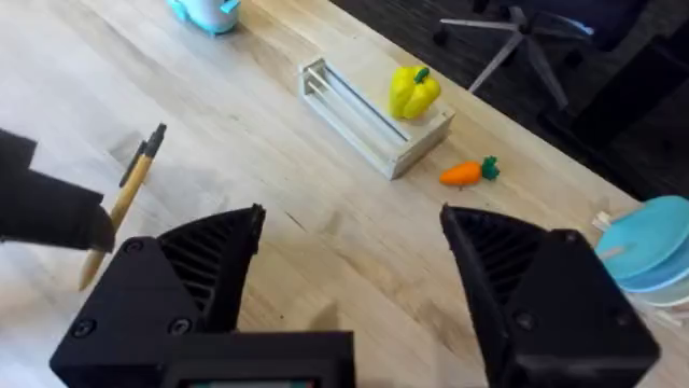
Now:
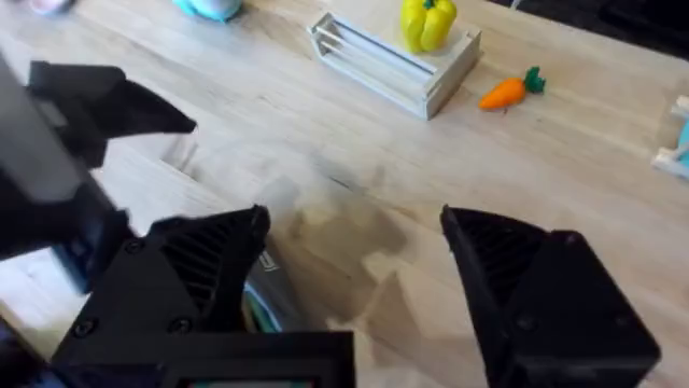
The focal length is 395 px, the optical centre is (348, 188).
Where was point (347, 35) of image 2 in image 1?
[335, 83]
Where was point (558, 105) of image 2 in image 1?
[505, 194]
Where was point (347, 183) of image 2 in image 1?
[302, 222]
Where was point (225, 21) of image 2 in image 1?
[215, 34]
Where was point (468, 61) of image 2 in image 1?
[438, 137]
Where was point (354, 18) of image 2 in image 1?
[344, 70]
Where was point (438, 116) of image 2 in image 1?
[401, 179]
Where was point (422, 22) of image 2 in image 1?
[410, 93]
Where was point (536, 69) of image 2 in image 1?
[493, 159]
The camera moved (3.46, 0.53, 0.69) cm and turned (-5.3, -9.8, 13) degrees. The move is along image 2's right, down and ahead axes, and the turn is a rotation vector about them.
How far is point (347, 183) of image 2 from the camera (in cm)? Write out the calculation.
In image 1: (302, 222)
Lens distortion: small
Without the rotation = (302, 222) rotated by (5.3, 9.8, -13) degrees = (374, 187)
Parallax in x = 374 - 347 = 27 px
Pixels from centre = 374 - 348 = 26 px
Depth = (focal length * move right - pixels from centre * move ahead) / parallax = (395 * 3.46 - 26 * 0.69) / 27 = (1366.7 - 17.94) / 27 = 1348.76 / 27 = 50.0 cm
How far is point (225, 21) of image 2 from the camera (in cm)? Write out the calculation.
In image 1: (215, 34)
Lens distortion: small
Without the rotation = (215, 34) rotated by (5.3, 9.8, -13) degrees = (248, 26)
Parallax in x = 248 - 225 = 23 px
Pixels from centre = 248 - 348 = -100 px
Depth = (focal length * move right - pixels from centre * move ahead) / parallax = (395 * 3.46 - (-100) * 0.69) / 23 = (1366.7 - (-69)) / 23 = 1435.7 / 23 = 62.4 cm
